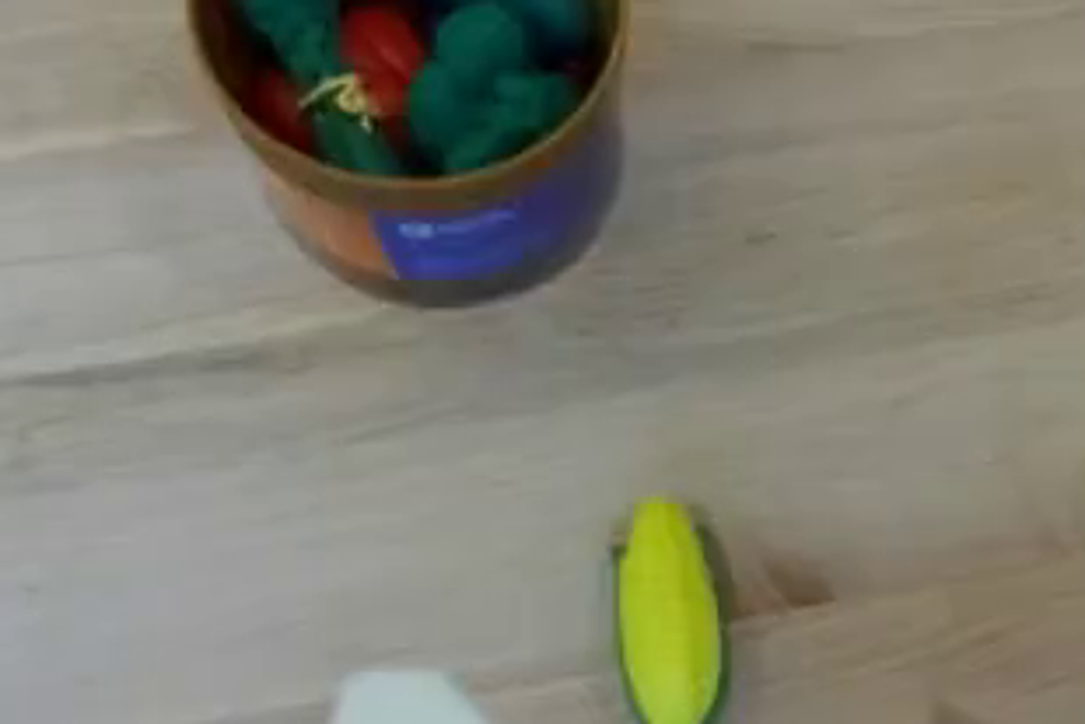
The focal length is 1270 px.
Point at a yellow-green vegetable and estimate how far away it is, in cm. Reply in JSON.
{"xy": [663, 620], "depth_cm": 42.0}
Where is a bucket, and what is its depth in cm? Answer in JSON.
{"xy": [411, 82], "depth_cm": 43.1}
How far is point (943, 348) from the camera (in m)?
0.49
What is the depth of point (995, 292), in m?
0.49
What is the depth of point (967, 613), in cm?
45.6
